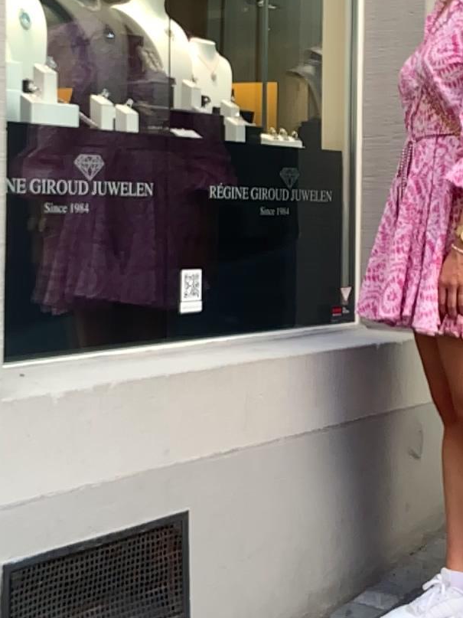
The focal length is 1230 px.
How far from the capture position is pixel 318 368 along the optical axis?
287 cm

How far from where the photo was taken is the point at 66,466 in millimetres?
2241

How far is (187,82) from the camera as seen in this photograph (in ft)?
10.3

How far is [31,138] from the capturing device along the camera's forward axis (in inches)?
104

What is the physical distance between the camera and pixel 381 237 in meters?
2.69

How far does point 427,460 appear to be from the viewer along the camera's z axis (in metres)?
2.96

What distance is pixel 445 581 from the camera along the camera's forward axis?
110 inches

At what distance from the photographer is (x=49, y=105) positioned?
266 centimetres

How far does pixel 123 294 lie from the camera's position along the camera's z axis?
269cm
